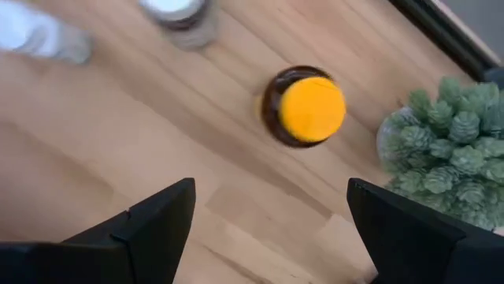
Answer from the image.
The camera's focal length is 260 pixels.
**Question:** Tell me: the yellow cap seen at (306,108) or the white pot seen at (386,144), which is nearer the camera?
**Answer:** the yellow cap

